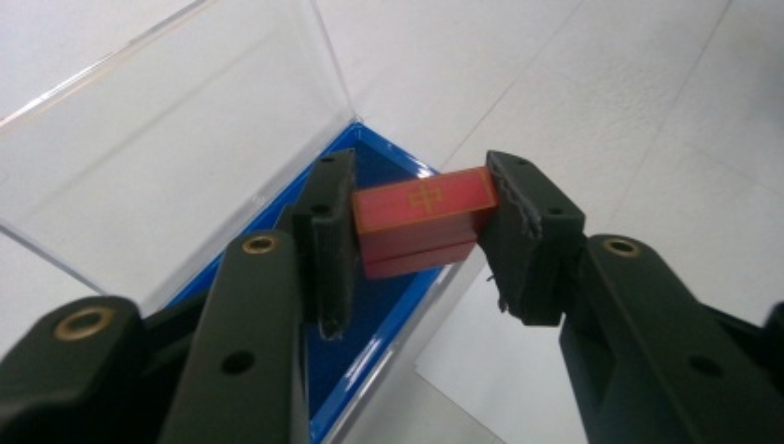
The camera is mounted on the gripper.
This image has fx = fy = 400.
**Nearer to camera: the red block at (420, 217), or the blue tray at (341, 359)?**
red block

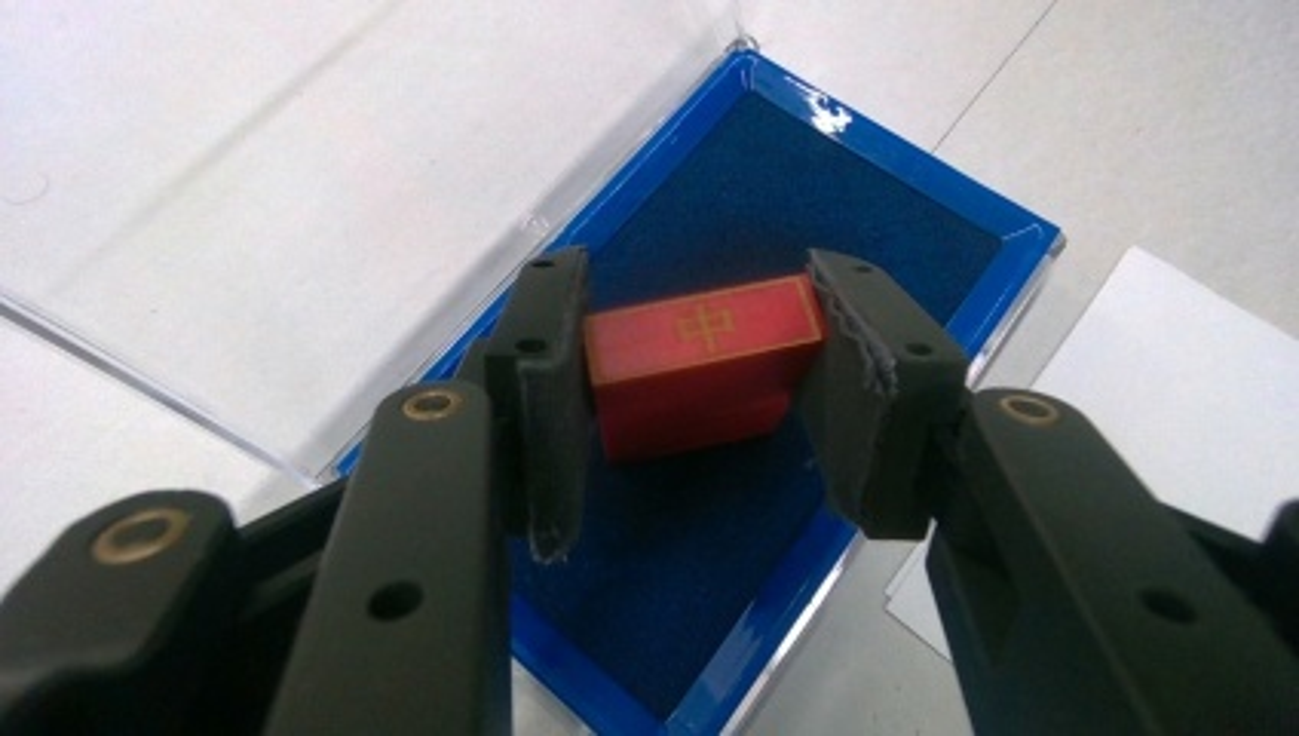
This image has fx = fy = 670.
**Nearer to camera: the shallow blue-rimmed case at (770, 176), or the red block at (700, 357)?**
red block

